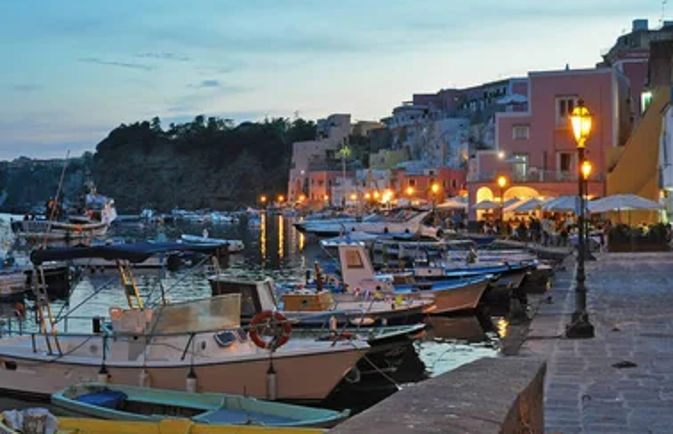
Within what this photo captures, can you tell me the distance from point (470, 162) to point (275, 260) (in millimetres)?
20503

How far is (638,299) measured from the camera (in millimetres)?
22957

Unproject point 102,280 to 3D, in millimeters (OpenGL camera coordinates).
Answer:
(-12087, -3270, -51553)

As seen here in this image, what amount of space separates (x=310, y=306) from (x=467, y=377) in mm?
20228

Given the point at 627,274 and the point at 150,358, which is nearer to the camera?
the point at 150,358

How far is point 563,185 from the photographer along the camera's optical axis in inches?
2514

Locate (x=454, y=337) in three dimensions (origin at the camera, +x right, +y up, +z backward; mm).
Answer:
(3421, -3484, -29593)

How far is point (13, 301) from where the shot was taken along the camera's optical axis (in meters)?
41.4

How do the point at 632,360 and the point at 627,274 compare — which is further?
the point at 627,274

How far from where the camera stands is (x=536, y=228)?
55.4 m

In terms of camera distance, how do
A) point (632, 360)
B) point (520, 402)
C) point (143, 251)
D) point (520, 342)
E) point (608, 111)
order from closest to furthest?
point (520, 402), point (632, 360), point (520, 342), point (143, 251), point (608, 111)

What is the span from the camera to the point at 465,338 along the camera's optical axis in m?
29.3

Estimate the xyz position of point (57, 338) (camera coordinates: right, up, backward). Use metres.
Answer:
(-5.47, -2.40, -19.56)

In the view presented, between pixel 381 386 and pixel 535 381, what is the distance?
15.1 m

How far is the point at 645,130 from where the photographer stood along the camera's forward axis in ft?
182

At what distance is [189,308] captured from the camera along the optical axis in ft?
60.6

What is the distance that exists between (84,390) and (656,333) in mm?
9426

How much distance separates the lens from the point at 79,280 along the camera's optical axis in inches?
1987

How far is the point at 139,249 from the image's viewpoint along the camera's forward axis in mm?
22255

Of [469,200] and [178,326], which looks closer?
[178,326]

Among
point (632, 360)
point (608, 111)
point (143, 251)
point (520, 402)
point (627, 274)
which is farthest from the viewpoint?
point (608, 111)

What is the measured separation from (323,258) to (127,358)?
45.7m

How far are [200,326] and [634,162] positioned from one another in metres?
42.7
